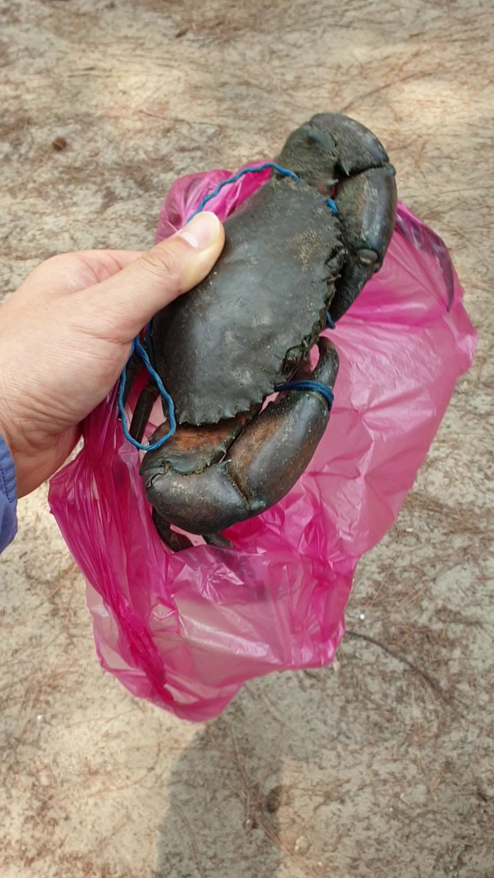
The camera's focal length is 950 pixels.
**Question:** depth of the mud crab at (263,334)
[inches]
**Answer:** 16.3

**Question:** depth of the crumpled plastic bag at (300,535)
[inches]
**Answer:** 18.2

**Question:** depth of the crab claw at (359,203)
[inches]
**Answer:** 17.4

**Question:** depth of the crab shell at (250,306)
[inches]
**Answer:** 16.3

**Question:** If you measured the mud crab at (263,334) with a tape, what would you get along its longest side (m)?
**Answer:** 0.206

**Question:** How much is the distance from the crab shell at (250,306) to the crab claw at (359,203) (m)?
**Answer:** 0.078

